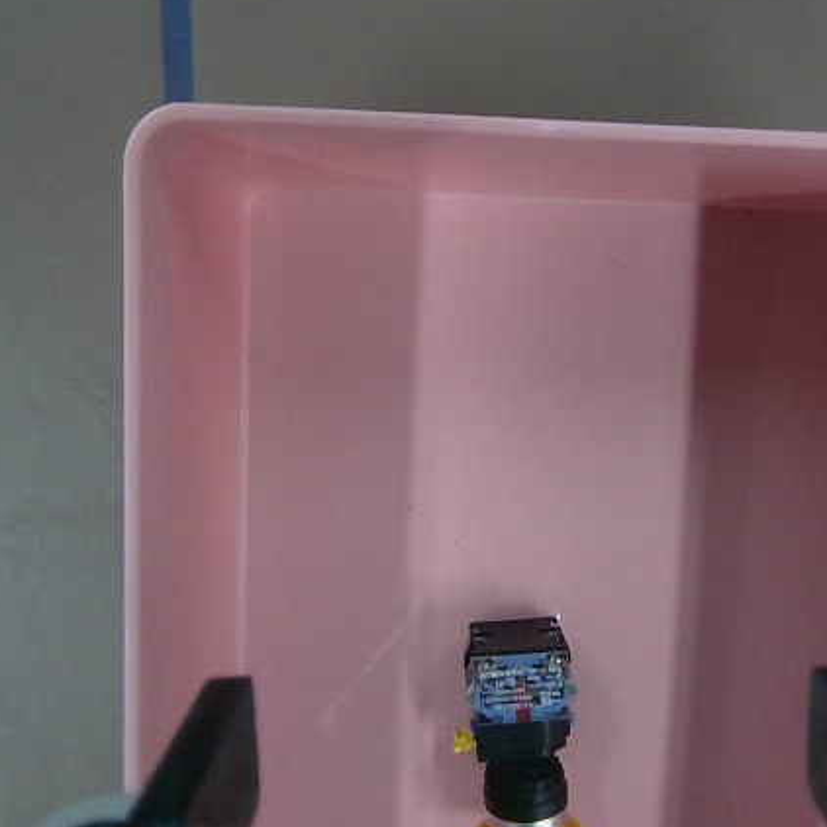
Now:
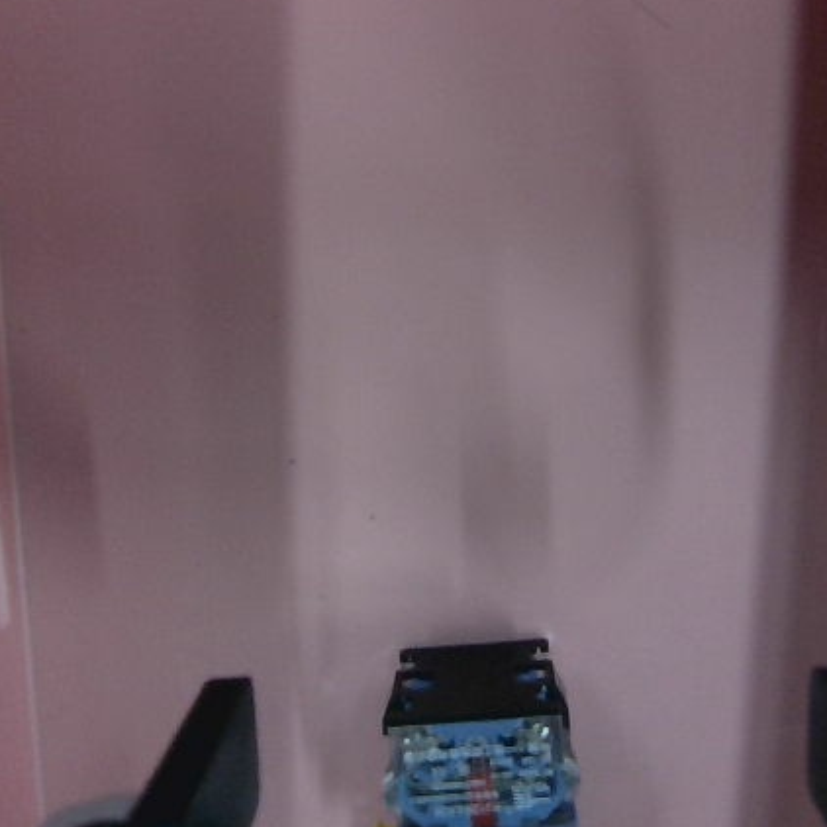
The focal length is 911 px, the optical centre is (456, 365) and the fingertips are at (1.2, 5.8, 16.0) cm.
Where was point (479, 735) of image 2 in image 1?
[521, 662]
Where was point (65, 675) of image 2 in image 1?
[265, 637]
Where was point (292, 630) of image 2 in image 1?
[406, 610]
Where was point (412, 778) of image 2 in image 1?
[483, 688]
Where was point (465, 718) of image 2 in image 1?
[514, 652]
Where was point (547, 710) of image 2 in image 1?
[560, 648]
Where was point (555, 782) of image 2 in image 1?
[563, 691]
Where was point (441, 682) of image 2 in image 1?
[497, 636]
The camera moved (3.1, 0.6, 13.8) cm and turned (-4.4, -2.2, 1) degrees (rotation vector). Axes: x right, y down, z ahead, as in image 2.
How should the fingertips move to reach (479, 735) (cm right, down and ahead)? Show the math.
Same point in image 1: (521, 662)
Lens distortion: small
Without the rotation = (521, 662) rotated by (4.4, 2.2, -1) degrees = (559, 586)
Shift in y = 586 - 735 = -149 px
Pixels from centre = 586 - 365 = 221 px
Depth = (focal length * move down - pixels from centre * move ahead) / shift = (911 * 0.6 - 221 * 13.8) / (-149) = (546.6 - 3049.8) / (-149) = -2503.2 / (-149) = 16.8 cm
Right of the camera = (x - centre x) * depth / focal length = (479 - 456) * 16.8 / 911 = 0.4 cm
Down from the camera = (y - centre y) * depth / focal length = (735 - 365) * 16.8 / 911 = 6.8 cm
From the fingertips = (right, down, depth) - fingertips = (0.4, 6.8, 16.8) - (1.2, 5.8, 16.0) = (-0.8, 1.0, 0.8) cm
Between the fingers? maybe
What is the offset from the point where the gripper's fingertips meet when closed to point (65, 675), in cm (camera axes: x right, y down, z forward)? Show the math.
Same point in image 1: (265, 637)
Lens distortion: small
Without the rotation = (265, 637) rotated by (4.4, 2.2, -1) degrees = (309, 564)
Shift in x = 309 - 65 = 244 px
Pixels from centre = 309 - 456 = -147 px
Depth = (focal length * move right - pixels from centre * move ahead) / shift = (911 * 3.1 - (-147) * 13.8) / 244 = (2824.1 - (-2028.6)) / 244 = 4852.7 / 244 = 19.9 cm
Right of the camera = (x - centre x) * depth / focal length = (65 - 456) * 19.9 / 911 = -8.5 cm
Down from the camera = (y - centre y) * depth / focal length = (675 - 365) * 19.9 / 911 = 6.8 cm
From the fingertips = (right, down, depth) - fingertips = (-8.5, 6.8, 19.9) - (1.2, 5.8, 16.0) = (-9.7, 1.0, 3.9) cm
Between the fingers? no
